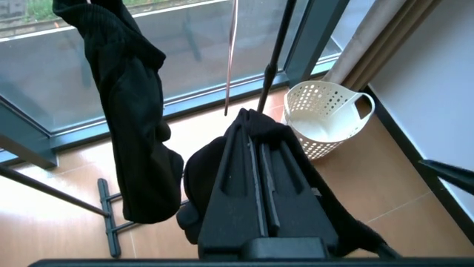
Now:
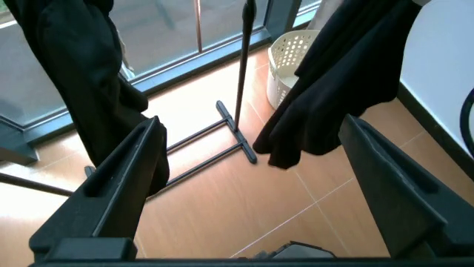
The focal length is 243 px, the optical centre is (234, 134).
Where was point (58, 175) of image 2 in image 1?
[72, 183]
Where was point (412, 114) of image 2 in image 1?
[419, 173]
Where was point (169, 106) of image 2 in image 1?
[185, 132]
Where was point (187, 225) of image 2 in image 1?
[184, 251]
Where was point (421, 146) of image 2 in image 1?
[426, 206]
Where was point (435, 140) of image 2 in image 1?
[441, 202]
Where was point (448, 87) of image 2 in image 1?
[456, 152]
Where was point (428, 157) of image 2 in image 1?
[433, 219]
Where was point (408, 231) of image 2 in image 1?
on the gripper
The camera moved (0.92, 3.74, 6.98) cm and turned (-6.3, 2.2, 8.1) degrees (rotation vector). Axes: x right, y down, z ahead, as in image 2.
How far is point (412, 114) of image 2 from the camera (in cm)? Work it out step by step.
Match in image 1: (419, 173)
Lens distortion: small
Without the rotation = (419, 173) rotated by (6.3, -2.2, -8.1) degrees = (405, 121)
Parallax in x = 405 − 412 = -7 px, too small to triangulate
Depth ≈ 152.3 cm
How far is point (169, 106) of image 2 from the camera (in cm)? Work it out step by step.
Match in image 1: (185, 132)
Lens distortion: small
Without the rotation = (185, 132) rotated by (6.3, -2.2, -8.1) degrees = (173, 113)
Parallax in y = 113 − 106 = 7 px, too small to triangulate
Depth ≈ 149.3 cm
